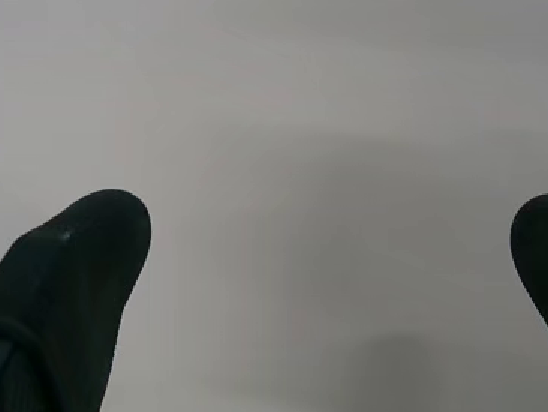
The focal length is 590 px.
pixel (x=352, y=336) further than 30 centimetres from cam no
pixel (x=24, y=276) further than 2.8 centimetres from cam yes
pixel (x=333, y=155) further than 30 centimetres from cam no
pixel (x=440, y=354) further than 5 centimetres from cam yes
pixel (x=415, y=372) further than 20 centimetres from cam no
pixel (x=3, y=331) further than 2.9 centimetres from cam yes
